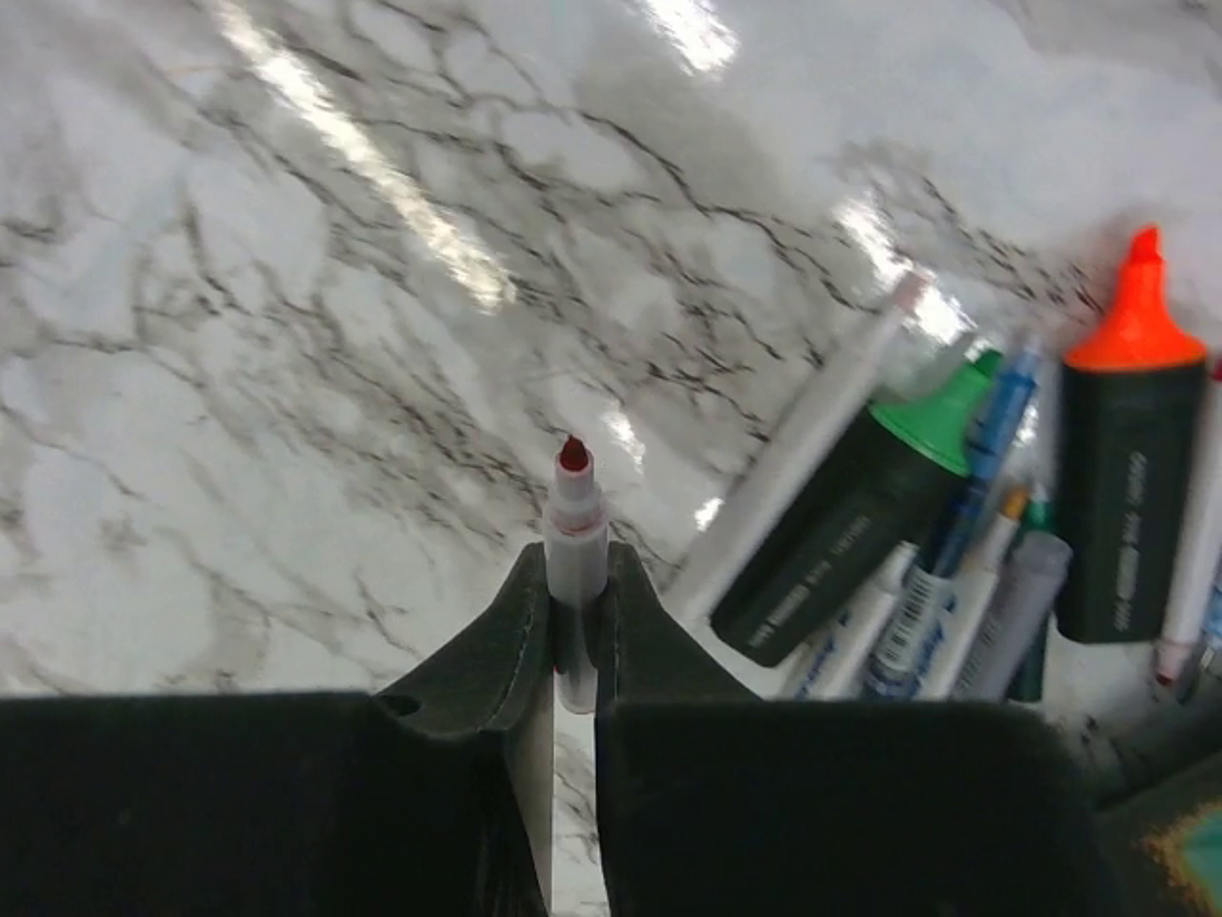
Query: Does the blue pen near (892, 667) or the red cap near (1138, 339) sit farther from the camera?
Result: blue pen
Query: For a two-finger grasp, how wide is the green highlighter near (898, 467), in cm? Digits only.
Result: 2.9
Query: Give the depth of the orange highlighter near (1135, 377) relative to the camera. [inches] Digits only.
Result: 6.2
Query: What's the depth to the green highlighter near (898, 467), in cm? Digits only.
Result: 17.3
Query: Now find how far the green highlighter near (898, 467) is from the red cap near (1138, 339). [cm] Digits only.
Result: 5.5
